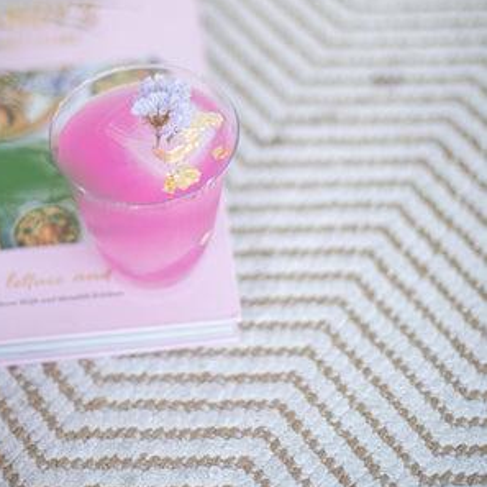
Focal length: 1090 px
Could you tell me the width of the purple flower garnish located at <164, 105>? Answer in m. about 0.027 m
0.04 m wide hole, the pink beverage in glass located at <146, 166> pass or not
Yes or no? no
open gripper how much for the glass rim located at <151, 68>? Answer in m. about 0.088 m
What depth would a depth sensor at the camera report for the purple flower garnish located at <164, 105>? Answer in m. about 0.477 m
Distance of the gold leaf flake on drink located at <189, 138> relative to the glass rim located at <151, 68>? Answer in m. about 0.046 m
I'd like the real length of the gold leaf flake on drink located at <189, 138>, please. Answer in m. about 0.033 m
